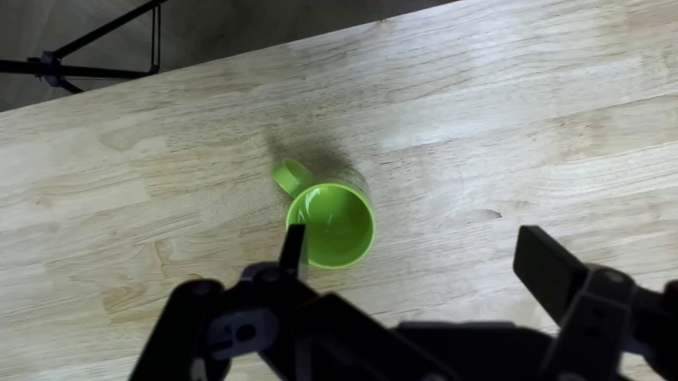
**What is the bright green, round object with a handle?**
A mug

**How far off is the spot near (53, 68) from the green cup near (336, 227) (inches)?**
A straight line from the green cup near (336, 227) to the spot near (53, 68) would be 25.3 in long.

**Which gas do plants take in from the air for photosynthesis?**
Carbon dioxide

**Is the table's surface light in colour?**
Yes, it is.

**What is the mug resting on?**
The mug is on a wooden table.

